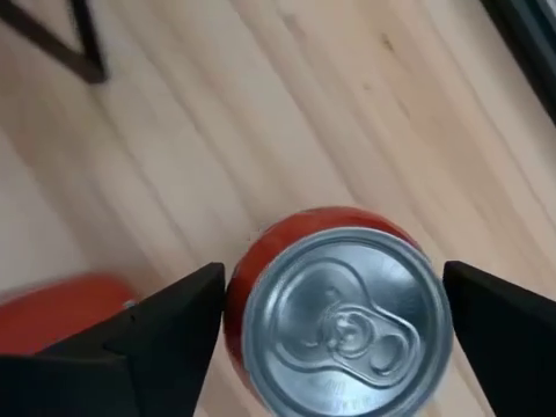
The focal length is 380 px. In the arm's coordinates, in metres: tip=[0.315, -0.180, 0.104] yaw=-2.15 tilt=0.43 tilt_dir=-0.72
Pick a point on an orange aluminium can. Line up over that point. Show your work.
Orange aluminium can: at (337, 326)
Where the gripper would land: (339, 272)
Offset right in the picture ~ -0.004 m
Offset up in the picture ~ -0.011 m
Picture right, in the arm's axes = (cos(yaw), sin(yaw)) = (cos(-2.15), sin(-2.15)) = (-0.547, -0.837)
Picture up, in the arm's axes = (-sin(yaw), cos(yaw)) = (0.837, -0.547)
Move = offset right * picture right + offset up * picture up = -0.004 * (-0.547, -0.837) + (-0.011) * (0.837, -0.547) = (-0.007, 0.009) m
Target = tip + move = (0.315, -0.180) + (-0.007, 0.009) = (0.308, -0.171) m
Distance to move = sqrt((-0.007)**2 + 0.009**2) = 0.011 m
Already lined up (within 0.02 m)? 0.011 < 0.02, so yes
